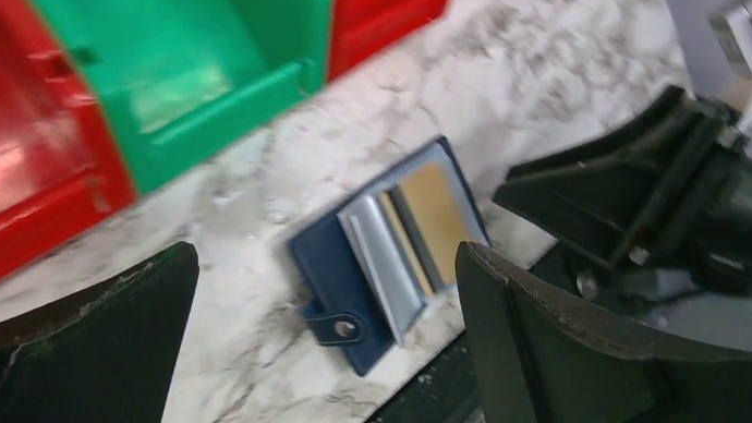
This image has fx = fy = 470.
forward reach from fingertips to the card holder at pixel (344, 317) - 1.7 inches
